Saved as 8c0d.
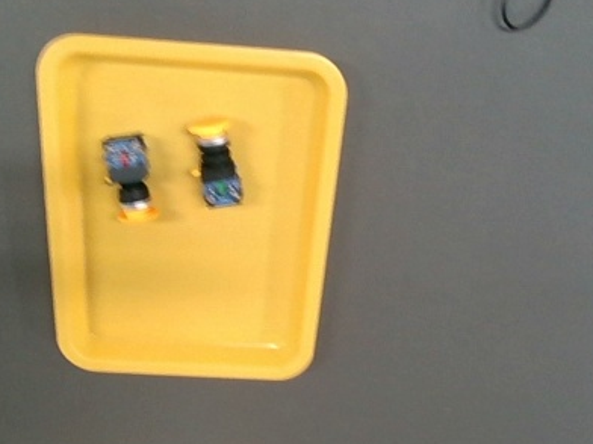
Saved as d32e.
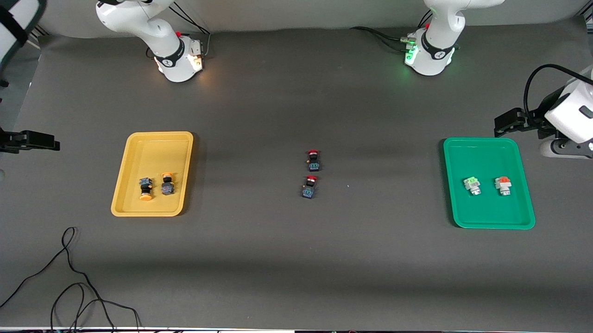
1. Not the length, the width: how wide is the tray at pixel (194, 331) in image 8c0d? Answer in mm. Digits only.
267
